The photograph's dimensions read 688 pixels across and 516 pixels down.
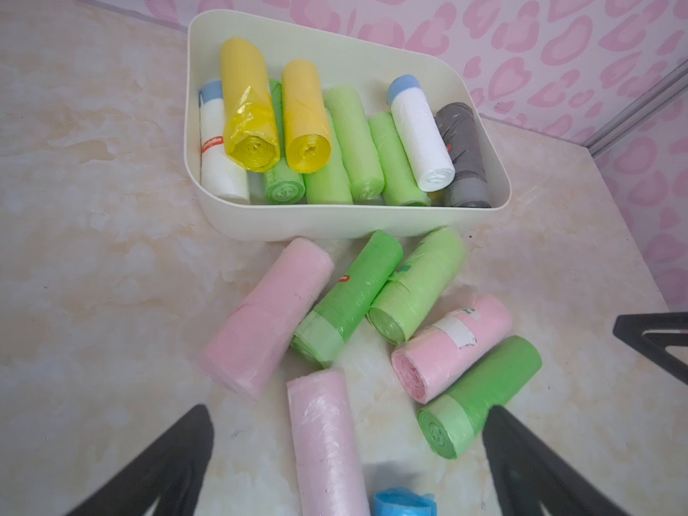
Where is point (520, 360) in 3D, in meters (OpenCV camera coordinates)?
(0.183, 0.100, 0.297)

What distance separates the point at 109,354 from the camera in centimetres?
23.4

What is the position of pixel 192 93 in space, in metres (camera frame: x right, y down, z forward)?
(-0.150, -0.153, 0.288)

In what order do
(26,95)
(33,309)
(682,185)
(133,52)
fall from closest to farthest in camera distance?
(33,309), (26,95), (133,52), (682,185)

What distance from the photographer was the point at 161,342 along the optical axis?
9.74 inches

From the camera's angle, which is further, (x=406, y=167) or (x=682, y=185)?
(x=682, y=185)

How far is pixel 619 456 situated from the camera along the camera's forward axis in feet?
1.091

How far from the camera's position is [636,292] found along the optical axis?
46.6cm

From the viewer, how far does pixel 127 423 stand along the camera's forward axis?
0.722 feet

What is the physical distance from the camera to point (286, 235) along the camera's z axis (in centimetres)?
29.3

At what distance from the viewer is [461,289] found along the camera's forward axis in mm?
363

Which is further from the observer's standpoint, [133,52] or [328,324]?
[133,52]

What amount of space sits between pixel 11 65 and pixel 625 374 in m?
0.817

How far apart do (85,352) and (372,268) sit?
247 millimetres

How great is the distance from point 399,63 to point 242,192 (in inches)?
11.94

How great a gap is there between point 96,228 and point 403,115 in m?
0.343

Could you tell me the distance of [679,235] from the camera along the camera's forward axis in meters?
0.514

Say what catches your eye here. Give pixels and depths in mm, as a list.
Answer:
- pale pink roll (328, 446): 211 mm
